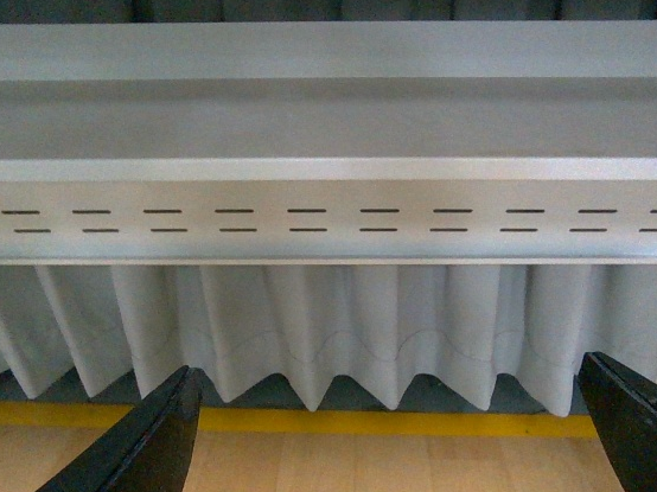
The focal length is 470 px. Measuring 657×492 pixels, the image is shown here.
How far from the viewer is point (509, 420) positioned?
2.353ft

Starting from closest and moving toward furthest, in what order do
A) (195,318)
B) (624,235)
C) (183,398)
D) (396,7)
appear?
(183,398) < (396,7) < (624,235) < (195,318)

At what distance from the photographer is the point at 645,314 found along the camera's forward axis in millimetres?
674

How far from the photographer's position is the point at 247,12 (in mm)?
498

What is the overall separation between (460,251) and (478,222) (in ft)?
0.182

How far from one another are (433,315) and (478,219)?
19.3cm

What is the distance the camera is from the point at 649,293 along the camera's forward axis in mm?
666

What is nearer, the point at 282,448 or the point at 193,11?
the point at 193,11

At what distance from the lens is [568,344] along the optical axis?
68.4 cm

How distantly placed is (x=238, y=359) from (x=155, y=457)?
650mm

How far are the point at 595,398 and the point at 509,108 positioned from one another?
17.20 inches

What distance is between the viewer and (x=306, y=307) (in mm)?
736

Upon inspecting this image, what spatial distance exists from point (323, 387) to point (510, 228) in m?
0.358

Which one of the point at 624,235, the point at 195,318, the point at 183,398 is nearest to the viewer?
the point at 183,398

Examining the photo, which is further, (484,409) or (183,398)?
(484,409)

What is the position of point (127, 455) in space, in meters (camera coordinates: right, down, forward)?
(-0.032, 0.033, 0.073)

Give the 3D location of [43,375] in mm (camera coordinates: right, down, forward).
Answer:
(-436, 198, 712)

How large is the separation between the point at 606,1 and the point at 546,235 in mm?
281

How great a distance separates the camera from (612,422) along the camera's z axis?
0.087 m

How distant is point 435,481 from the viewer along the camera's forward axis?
69.1 cm

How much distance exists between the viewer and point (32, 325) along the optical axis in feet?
2.464

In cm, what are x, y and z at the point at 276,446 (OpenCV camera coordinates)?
(-8.1, 31.3, 72.5)

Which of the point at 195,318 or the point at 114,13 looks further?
the point at 195,318
